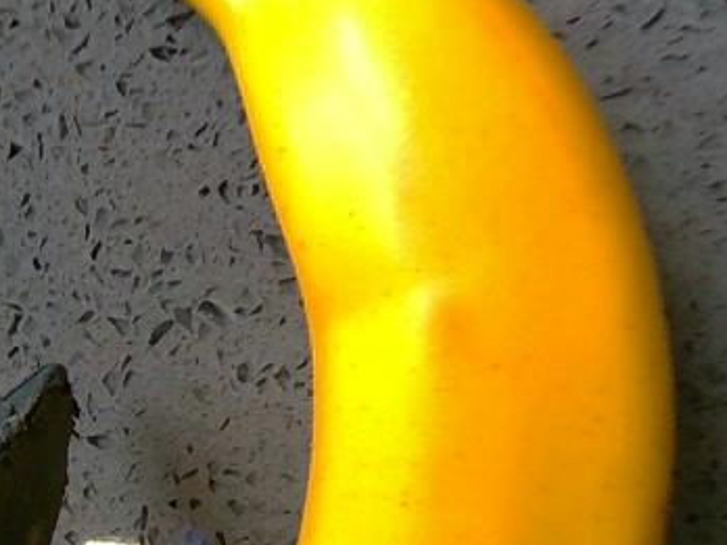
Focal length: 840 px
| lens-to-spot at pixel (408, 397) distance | 8 cm |
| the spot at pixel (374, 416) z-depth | 8 cm |
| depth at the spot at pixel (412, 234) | 8 cm |
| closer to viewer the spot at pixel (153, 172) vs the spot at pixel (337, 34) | the spot at pixel (337, 34) |
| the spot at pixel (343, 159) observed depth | 8 cm |
